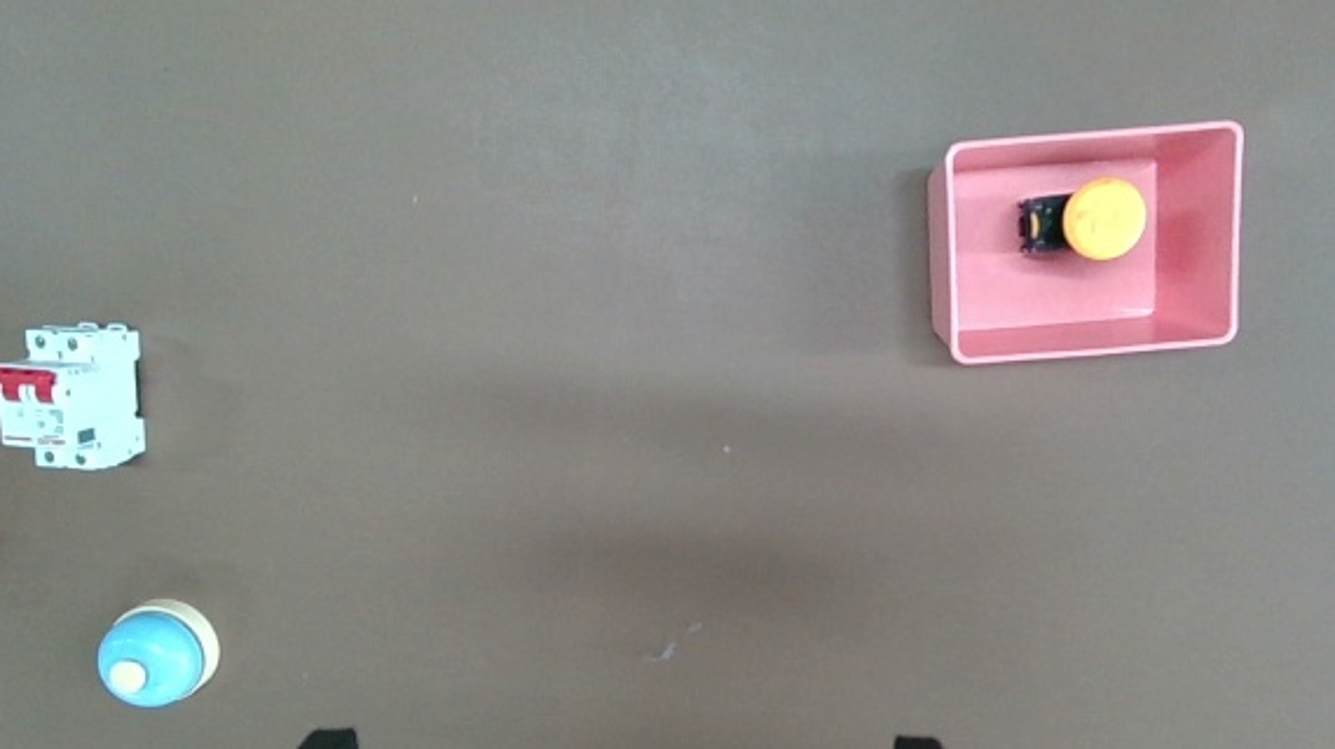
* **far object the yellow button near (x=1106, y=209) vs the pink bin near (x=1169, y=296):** The pink bin.
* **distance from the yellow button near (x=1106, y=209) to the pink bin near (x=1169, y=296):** 10.6 cm.
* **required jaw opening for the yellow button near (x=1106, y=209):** 3.9 cm.
